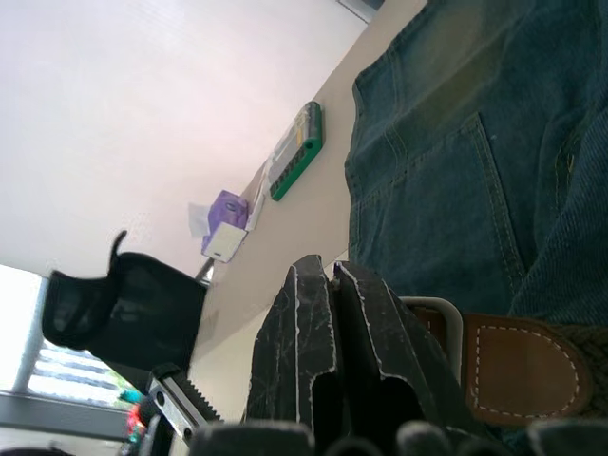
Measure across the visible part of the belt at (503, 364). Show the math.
Physical size: about 3.0 cm
Edge pixels: (493, 424), (511, 317)
Size in pixels = sqrt((511 - 493)^2 + (424 - 317)^2) = 109 px
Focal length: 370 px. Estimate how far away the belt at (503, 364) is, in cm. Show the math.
Distance = focal length * physical size / size in pixels = 370 * 3.0 / 109 = 10.2 cm
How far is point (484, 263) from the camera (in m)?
0.22
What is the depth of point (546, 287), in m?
0.17
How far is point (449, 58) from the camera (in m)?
0.33
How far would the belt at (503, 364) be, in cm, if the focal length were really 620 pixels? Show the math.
Distance = focal length * physical size / size in pixels = 620 * 3.0 / 109 = 17.1 cm
